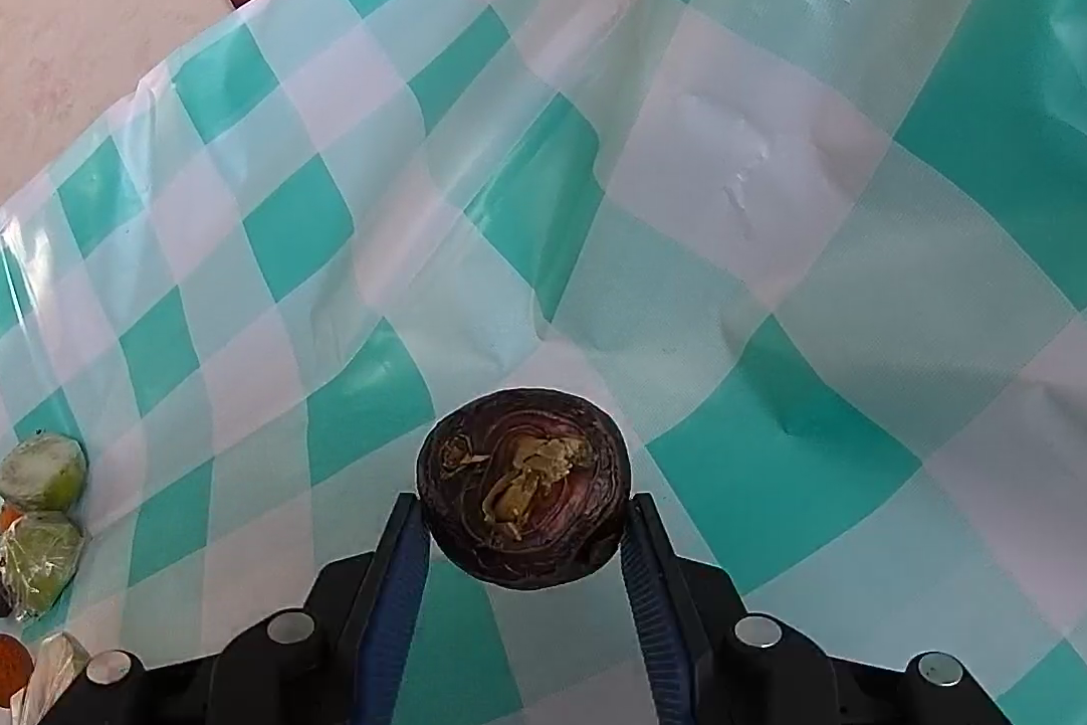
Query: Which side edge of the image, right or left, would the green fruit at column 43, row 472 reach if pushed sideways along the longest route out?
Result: right
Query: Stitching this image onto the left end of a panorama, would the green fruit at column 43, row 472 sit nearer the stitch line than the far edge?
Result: no
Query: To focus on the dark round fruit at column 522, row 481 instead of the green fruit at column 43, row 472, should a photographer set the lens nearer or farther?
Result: nearer
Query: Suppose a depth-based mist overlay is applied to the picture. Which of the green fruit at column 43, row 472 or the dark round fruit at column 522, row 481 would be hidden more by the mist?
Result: the green fruit
